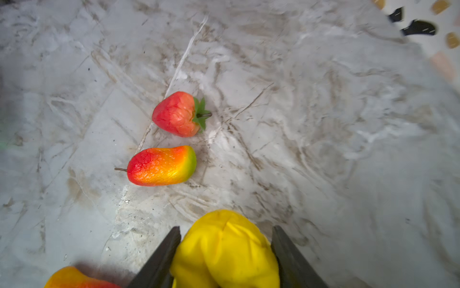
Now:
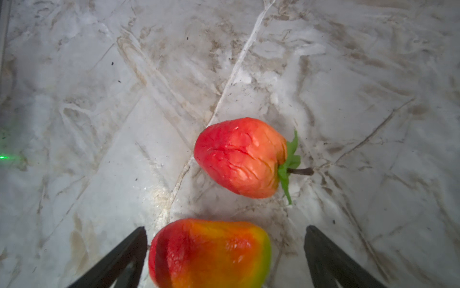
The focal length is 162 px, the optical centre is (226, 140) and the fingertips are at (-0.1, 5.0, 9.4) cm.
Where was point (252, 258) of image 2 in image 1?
[183, 155]
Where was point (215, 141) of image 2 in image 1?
[162, 106]
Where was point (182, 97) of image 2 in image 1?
[142, 88]
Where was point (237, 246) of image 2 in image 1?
[175, 151]
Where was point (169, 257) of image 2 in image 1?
[138, 163]
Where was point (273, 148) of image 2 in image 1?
[190, 103]
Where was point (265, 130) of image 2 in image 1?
[186, 95]
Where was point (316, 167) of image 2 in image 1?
[225, 121]
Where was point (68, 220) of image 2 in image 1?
[63, 172]
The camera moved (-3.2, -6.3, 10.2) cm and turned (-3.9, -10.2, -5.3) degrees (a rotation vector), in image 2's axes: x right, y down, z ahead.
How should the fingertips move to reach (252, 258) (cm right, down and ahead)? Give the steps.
Same point in image 1: (183, 155)
Lens distortion: small
Without the rotation = (183, 155) rotated by (3.9, 10.2, 5.3) degrees = (212, 141)
Parallax in y = 141 - 258 = -117 px
Pixels from centre = 141 - 140 = 1 px
Depth = (focal length * move down - pixels from centre * move ahead) / parallax = (162 * (-6.3) - 1 * 10.2) / (-117) = (-1020.6 - 10.2) / (-117) = -1030.8 / (-117) = 8.8 cm
Right of the camera ~ 1.4 cm
Down from the camera ~ 6.0 cm
From the fingertips = (right, down, depth) - fingertips = (1.4, 6.0, 8.8) - (-0.1, 5.0, 9.4) = (1.5, 1.0, -0.6) cm
Between the fingers? yes
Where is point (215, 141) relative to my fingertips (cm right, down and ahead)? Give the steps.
Same point in image 1: (162, 106)
Lens distortion: small, but non-square pixels can throw off triangulation
Depth ~ 11.5 cm
Right of the camera = (x - centre x) * depth / focal length = (215 - 226) * 11.5 / 162 = -0.8 cm
Down from the camera = (y - centre y) * depth / focal length = (141 - 140) * 11.5 / 162 = 0.1 cm
From the fingertips = (right, down, depth) - fingertips = (-0.8, 0.1, 11.5) - (-0.1, 5.0, 9.4) = (-0.7, -4.9, 2.1) cm
Between the fingers? no
